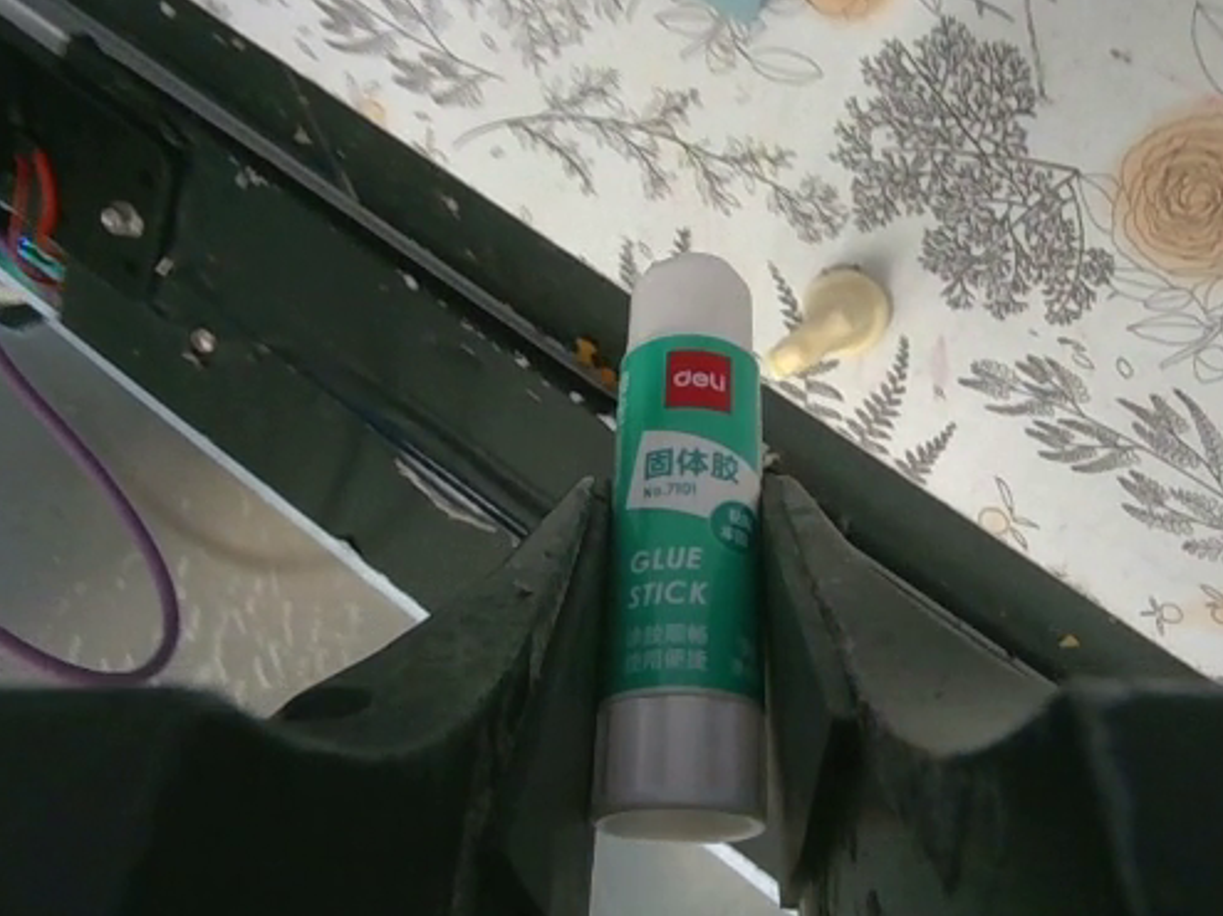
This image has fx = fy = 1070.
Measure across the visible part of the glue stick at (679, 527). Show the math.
Actual size: about 7.5 cm
Opposite edges: (679, 256), (679, 840)
Size in pixels = 840 - 256 = 584 px
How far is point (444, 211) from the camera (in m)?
0.358
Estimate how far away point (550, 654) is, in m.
0.089
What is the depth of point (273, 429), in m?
0.417
